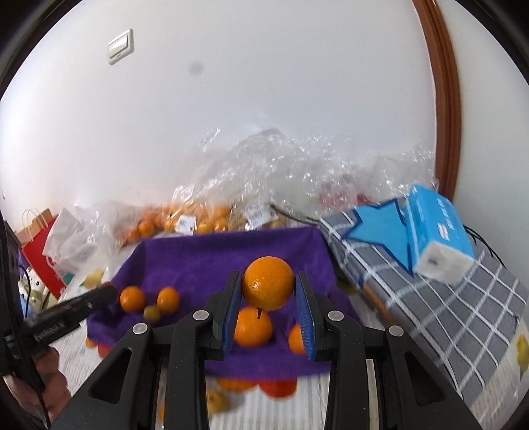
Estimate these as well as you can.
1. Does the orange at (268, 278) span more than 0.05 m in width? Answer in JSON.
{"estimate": false}
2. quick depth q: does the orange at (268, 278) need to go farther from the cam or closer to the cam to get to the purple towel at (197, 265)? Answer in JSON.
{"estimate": "farther"}
